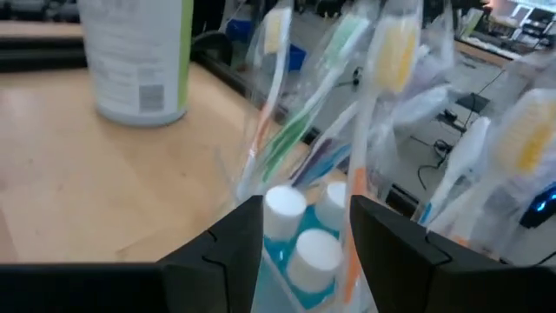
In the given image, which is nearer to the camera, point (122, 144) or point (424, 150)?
point (122, 144)

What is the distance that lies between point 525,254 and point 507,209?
2.06 meters

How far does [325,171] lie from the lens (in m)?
0.19

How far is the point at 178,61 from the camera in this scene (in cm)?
30.2

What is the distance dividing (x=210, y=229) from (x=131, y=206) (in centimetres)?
19.4

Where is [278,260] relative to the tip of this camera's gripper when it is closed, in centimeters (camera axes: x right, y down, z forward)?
(-1.1, 3.4, 3.4)

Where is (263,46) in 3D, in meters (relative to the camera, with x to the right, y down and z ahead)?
(-0.012, -0.081, 0.205)

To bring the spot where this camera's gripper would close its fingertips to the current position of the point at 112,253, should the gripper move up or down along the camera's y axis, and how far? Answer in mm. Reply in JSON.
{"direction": "down", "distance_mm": 50}

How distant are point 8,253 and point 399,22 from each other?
26.7 cm

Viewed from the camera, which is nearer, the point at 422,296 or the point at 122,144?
the point at 422,296

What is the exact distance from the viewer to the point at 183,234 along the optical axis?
22.7 cm

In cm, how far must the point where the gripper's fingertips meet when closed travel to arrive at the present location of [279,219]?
3.8

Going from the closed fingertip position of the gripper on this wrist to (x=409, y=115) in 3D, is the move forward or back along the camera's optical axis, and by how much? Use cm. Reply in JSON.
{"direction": "forward", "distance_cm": 5.6}

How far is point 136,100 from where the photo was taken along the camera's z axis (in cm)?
29.9

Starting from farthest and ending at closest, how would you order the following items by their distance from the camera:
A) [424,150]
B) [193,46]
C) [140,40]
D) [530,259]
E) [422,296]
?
1. [424,150]
2. [530,259]
3. [193,46]
4. [140,40]
5. [422,296]

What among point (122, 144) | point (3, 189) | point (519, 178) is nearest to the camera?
point (519, 178)

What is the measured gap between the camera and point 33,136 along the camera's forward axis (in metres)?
0.27

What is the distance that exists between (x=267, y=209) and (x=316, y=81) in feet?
0.33

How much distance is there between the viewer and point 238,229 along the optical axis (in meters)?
0.07

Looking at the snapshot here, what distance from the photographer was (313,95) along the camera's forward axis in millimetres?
197

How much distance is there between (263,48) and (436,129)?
2.96 metres

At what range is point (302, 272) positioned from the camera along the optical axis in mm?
125

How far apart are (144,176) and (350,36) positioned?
0.708 feet

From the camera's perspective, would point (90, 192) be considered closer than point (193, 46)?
Yes

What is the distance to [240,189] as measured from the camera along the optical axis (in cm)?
19.1

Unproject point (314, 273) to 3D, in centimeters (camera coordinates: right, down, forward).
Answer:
(1.6, 5.1, 12.4)

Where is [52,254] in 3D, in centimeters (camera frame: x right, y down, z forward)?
(-15.5, 6.6, 19.0)
